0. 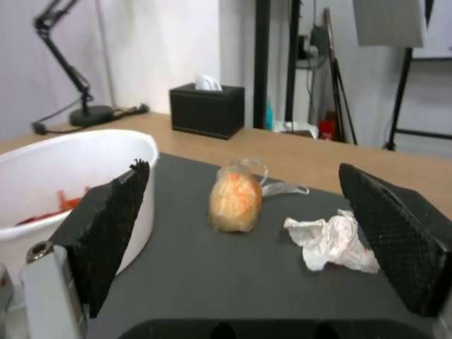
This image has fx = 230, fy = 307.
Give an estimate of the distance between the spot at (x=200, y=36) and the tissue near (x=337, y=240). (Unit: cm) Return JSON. {"result_cm": 60.6}
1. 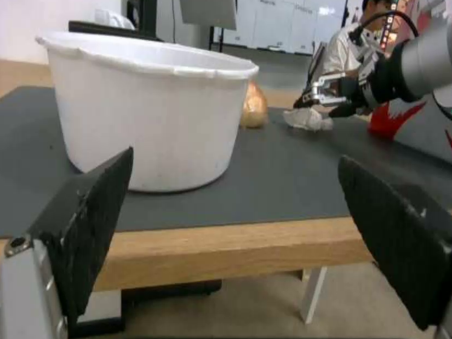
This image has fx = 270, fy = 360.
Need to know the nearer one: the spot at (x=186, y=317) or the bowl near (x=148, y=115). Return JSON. {"result": "bowl near (x=148, y=115)"}
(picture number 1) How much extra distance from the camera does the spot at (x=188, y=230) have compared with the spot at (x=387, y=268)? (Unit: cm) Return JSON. {"result_cm": 12.0}
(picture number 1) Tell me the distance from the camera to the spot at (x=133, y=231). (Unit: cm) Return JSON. {"result_cm": 20.7}
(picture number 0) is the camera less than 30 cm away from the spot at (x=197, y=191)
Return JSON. {"result": false}
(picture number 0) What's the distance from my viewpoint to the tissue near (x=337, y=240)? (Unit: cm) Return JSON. {"result_cm": 29.2}
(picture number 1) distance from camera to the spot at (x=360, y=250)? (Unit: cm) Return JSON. {"result_cm": 26.4}
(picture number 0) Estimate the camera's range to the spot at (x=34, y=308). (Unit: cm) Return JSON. {"result_cm": 5.9}
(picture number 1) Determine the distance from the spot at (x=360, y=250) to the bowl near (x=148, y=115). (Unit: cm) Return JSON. {"result_cm": 22.1}
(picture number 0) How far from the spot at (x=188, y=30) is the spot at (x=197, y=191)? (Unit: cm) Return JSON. {"result_cm": 47.1}
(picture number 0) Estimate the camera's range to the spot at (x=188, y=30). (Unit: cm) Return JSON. {"result_cm": 72.4}
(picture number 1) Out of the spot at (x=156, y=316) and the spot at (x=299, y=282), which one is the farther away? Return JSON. {"result": "spot at (x=299, y=282)"}
